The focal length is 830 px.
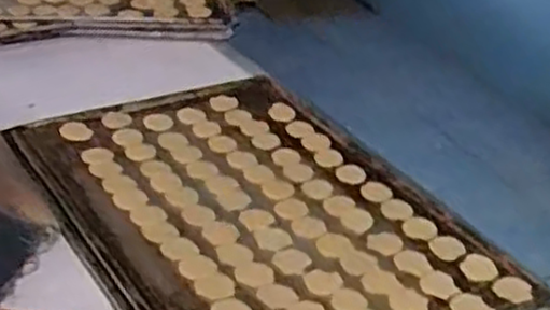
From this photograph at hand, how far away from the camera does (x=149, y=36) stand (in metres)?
1.078

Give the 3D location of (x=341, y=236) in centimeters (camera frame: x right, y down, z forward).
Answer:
(6.1, 7.5, 77.3)

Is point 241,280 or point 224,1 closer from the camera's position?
point 241,280

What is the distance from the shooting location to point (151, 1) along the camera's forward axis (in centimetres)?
112.9

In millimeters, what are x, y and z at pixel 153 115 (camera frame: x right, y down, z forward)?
(-136, -44, 919)

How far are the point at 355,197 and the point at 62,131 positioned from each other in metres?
0.313

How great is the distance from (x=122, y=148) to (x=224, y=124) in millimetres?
127

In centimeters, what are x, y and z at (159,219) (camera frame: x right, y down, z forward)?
(-10.8, 6.0, 76.4)

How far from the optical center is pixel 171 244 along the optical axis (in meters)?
0.737

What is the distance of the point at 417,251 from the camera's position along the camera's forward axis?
77.1 centimetres

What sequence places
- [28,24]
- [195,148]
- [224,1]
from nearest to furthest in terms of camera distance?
[195,148]
[28,24]
[224,1]

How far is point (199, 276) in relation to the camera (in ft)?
2.294

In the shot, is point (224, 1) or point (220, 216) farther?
point (224, 1)

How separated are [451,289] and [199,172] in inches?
10.66

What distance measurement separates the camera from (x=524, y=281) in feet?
2.434

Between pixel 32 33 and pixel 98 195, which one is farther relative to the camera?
pixel 32 33

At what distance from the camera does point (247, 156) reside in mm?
873

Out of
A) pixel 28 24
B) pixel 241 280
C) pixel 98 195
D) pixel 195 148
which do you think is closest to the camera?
pixel 241 280

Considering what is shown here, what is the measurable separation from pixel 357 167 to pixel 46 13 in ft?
1.534

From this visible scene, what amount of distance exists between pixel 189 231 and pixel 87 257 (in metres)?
0.098

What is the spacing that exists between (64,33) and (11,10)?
0.075m

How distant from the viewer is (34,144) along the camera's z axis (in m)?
0.836

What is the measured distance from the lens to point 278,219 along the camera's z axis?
786 millimetres
